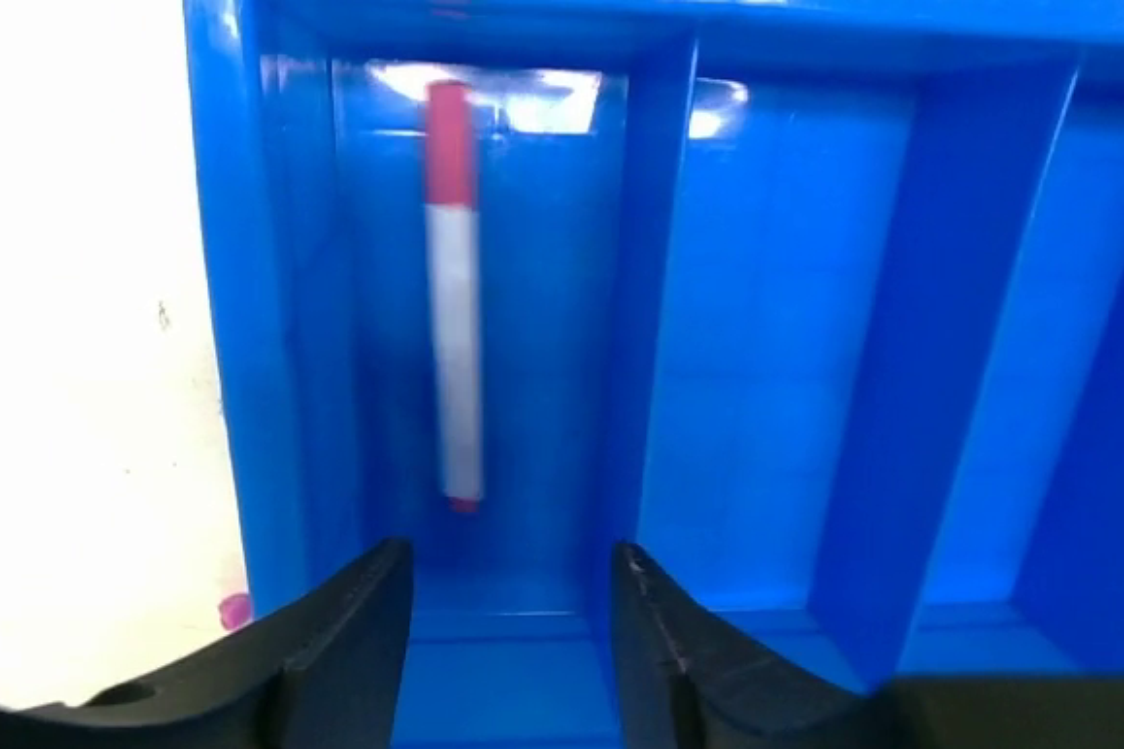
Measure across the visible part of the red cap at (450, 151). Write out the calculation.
Actual size: about 3.0 cm
Edge pixels: (450, 82), (450, 204)
Size in pixels = 204 - 82 = 122 px
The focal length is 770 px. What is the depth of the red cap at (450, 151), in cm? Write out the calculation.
Distance from the camera = focal length * actual size / size in pixels = 770 * 3.0 / 122 = 18.9 cm
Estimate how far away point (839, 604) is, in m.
0.257
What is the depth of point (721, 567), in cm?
27.1
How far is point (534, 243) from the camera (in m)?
0.219
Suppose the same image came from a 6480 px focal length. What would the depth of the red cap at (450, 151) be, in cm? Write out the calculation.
Distance from the camera = focal length * actual size / size in pixels = 6480 * 3.0 / 122 = 159.3 cm
